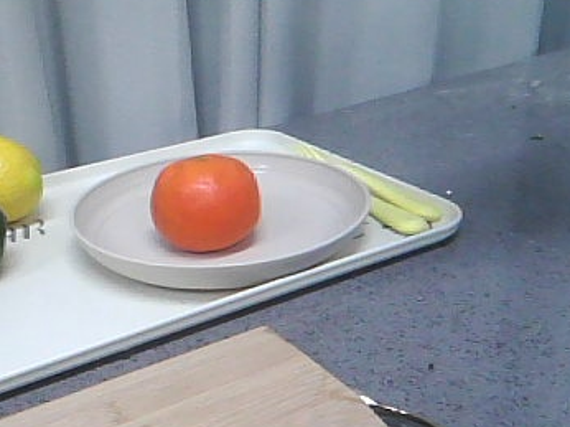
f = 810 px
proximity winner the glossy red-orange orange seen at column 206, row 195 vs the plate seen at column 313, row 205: glossy red-orange orange
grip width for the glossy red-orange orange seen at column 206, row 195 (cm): 6.6
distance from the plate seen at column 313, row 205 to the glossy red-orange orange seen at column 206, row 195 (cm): 13.3
